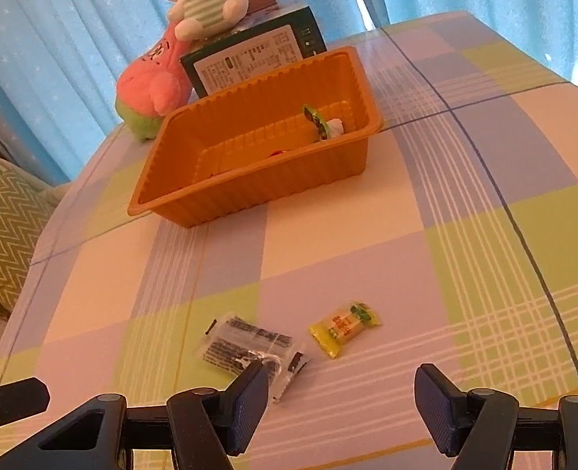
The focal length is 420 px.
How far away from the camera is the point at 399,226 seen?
1.157 ft

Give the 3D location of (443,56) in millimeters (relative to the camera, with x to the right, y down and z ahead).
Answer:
(217, -266, 560)

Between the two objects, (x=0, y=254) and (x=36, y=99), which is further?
(x=36, y=99)

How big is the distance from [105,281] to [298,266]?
0.252 metres

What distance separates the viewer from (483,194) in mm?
340

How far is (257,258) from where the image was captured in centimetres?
39.3

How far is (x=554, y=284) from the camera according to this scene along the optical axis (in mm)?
253

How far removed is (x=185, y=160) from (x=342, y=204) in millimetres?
244

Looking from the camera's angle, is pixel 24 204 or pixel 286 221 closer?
pixel 286 221

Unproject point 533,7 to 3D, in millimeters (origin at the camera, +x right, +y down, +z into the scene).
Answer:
(472, -478, 675)

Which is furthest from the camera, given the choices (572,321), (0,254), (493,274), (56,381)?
(0,254)

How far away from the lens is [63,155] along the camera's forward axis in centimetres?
138.2

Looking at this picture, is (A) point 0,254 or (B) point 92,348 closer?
(B) point 92,348

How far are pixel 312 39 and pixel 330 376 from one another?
0.473m

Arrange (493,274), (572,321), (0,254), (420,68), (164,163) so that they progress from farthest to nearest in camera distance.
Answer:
1. (0,254)
2. (420,68)
3. (164,163)
4. (493,274)
5. (572,321)

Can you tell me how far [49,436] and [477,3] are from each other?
934mm

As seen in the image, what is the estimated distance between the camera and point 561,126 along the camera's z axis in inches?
14.31

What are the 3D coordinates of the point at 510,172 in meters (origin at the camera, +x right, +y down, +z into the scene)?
(0.196, -0.059, 0.345)

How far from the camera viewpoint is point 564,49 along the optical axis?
710 mm

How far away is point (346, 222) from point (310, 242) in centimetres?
3.7

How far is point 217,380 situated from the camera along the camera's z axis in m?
0.312

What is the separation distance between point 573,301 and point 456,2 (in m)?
0.742

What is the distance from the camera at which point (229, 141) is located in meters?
0.575
